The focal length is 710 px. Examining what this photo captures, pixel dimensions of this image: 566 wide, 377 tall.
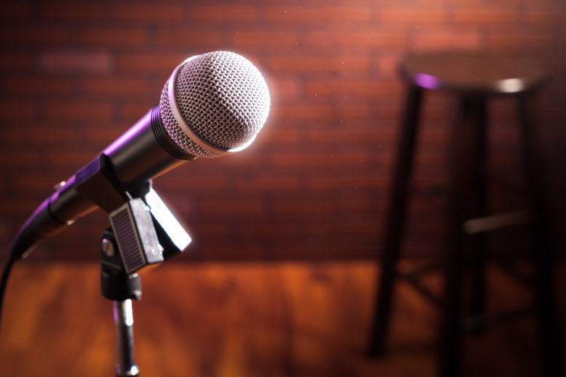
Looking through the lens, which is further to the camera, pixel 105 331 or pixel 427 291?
pixel 105 331

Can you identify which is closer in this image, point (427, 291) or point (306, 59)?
point (427, 291)

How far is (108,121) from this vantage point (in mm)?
2514

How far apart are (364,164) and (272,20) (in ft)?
2.03

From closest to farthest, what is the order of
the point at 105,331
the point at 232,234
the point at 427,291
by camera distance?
1. the point at 427,291
2. the point at 105,331
3. the point at 232,234

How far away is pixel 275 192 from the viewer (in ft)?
8.64

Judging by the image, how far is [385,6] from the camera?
7.95ft

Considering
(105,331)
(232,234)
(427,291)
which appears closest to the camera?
(427,291)

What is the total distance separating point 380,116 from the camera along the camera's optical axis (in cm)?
255

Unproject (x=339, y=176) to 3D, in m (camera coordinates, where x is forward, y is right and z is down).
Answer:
(2.62, 0.21, -0.04)

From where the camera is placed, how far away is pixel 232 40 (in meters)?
2.44

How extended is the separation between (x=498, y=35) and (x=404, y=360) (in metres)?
1.18

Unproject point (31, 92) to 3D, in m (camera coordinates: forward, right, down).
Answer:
(2.49, -0.89, -0.34)

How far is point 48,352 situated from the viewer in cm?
214

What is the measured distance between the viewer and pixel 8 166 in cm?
256

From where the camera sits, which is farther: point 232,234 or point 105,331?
point 232,234

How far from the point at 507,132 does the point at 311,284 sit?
0.90 meters

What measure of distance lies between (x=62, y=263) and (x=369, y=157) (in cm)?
122

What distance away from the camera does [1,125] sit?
2.52 m

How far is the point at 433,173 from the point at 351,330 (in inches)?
28.0

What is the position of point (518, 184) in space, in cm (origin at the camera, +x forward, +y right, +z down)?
(193, 64, -1)

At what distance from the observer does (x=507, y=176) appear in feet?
7.74

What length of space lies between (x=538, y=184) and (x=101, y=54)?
1505 mm
